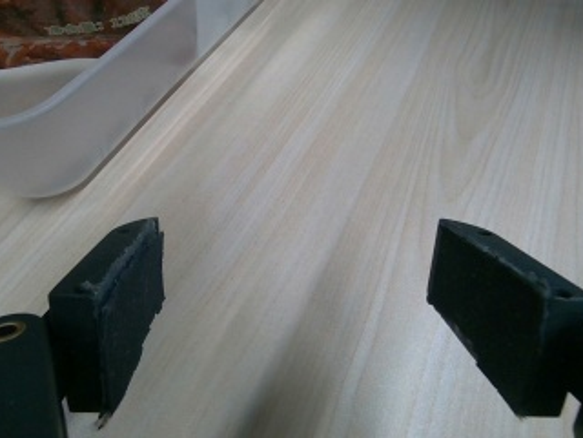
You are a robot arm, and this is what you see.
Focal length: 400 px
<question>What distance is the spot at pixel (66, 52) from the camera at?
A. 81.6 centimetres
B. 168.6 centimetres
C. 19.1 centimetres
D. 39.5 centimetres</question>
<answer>C</answer>
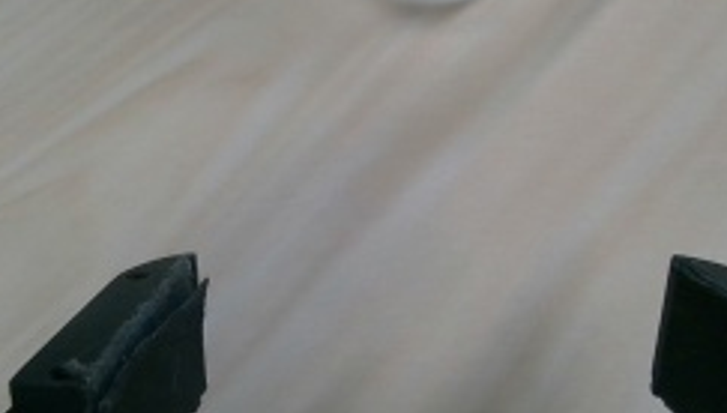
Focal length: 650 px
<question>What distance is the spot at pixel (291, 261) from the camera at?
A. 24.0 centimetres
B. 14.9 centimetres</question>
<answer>B</answer>
